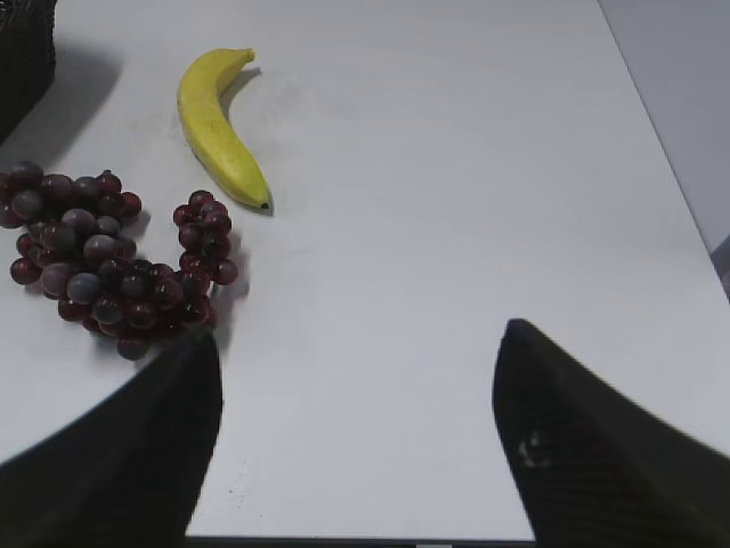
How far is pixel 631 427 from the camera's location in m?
0.080

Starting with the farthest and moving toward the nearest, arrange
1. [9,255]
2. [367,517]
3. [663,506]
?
[9,255]
[367,517]
[663,506]

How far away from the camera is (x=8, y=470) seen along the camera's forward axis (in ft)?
0.228

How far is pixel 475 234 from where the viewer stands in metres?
0.399

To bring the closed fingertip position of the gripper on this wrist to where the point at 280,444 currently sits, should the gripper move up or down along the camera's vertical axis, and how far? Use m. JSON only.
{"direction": "down", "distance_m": 0.082}

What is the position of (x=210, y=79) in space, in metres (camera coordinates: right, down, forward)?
(-0.129, -0.143, 0.462)

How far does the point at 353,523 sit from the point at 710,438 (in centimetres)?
20.1

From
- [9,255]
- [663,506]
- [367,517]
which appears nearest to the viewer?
[663,506]

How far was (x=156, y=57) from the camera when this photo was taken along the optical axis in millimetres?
527

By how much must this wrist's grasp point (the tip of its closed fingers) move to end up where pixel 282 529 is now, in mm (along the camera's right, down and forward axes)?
(-43, 116, 169)

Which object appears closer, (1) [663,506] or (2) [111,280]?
(1) [663,506]

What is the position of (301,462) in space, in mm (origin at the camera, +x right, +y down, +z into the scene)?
(-36, 115, 308)

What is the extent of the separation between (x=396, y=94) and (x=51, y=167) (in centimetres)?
28.6

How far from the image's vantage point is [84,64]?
0.521 m

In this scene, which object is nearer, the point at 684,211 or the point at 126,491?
the point at 126,491

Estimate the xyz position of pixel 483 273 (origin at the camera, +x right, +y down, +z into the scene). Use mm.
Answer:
(78, 14, 379)

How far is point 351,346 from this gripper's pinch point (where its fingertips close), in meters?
0.230

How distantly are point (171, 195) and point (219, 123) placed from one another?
2.58 inches

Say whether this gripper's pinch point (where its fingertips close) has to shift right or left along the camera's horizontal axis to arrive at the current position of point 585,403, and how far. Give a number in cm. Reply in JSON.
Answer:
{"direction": "right", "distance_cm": 3.5}

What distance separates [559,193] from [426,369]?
0.178 meters

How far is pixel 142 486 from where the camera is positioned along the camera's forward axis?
3.16 inches

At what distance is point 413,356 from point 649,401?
0.450ft

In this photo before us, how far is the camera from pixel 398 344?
0.349 meters

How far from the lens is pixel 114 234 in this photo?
1.196 ft

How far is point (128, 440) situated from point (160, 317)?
267mm

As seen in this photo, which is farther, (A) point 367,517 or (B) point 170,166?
(B) point 170,166

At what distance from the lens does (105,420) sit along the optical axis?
0.268 ft
